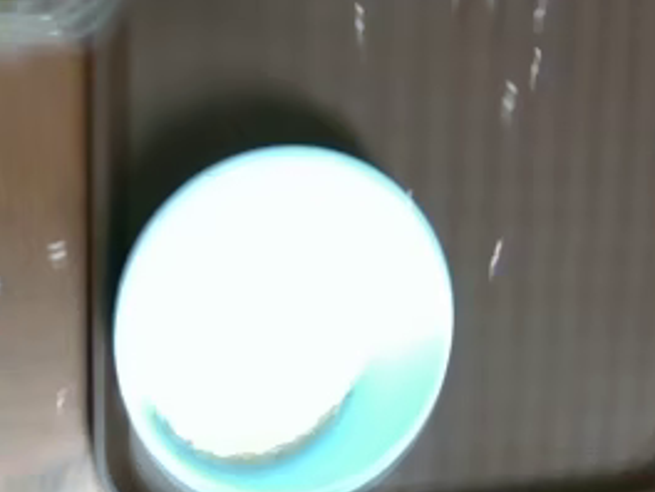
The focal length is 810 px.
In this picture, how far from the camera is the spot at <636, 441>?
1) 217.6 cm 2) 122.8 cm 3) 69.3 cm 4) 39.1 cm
4
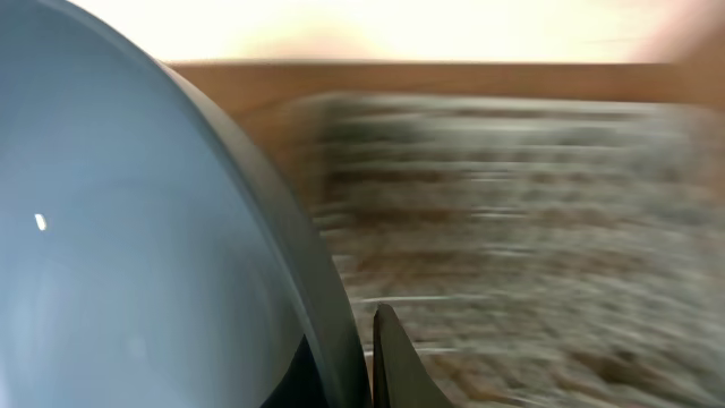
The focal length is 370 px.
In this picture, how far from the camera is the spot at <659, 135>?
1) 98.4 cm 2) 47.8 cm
2
